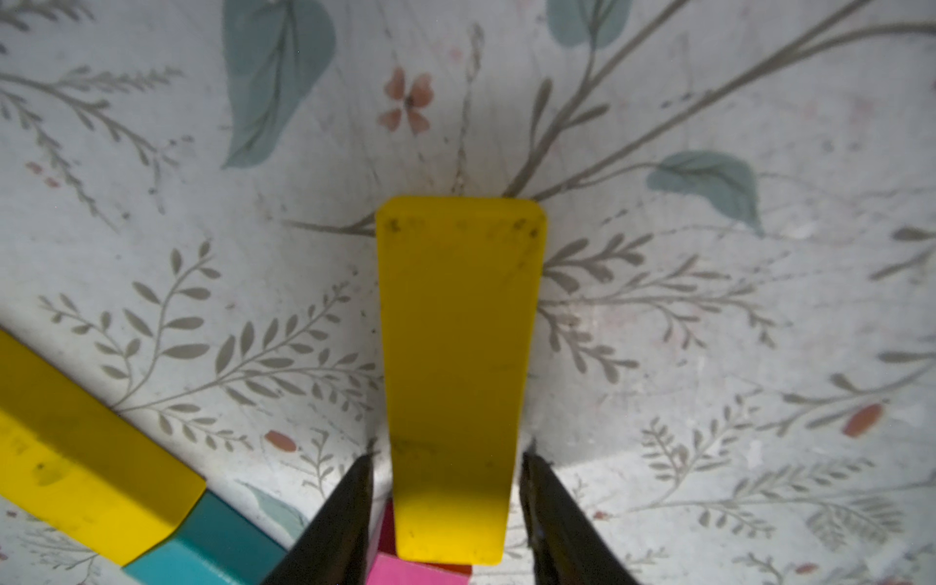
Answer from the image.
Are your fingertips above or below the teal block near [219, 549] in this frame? The fingertips appear above the teal block near [219, 549] in the frame.
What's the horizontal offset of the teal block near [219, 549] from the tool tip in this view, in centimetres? For the teal block near [219, 549]: 7.2 centimetres left.
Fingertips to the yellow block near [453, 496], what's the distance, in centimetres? The gap is 1.5 centimetres.
